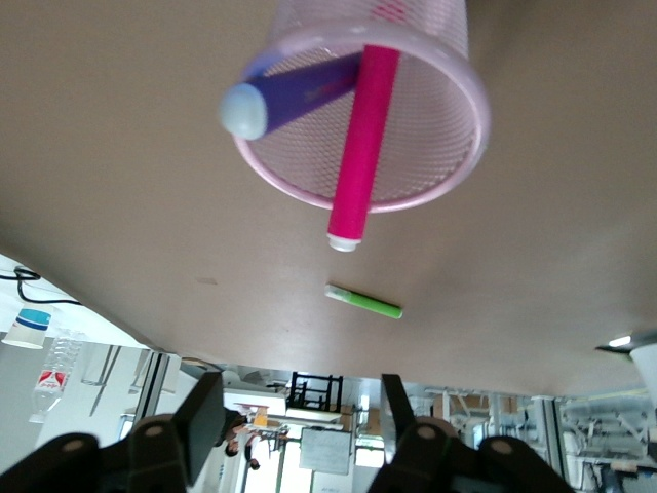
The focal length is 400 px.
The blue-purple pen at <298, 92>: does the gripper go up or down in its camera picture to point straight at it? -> up
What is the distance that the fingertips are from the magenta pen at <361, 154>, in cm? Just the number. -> 9.9
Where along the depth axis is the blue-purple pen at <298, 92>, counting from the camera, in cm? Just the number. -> 12.0
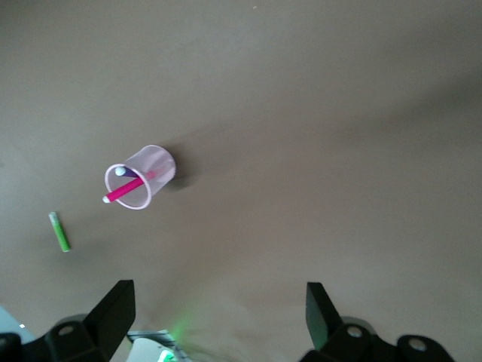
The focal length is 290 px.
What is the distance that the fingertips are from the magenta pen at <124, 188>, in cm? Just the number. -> 40.6
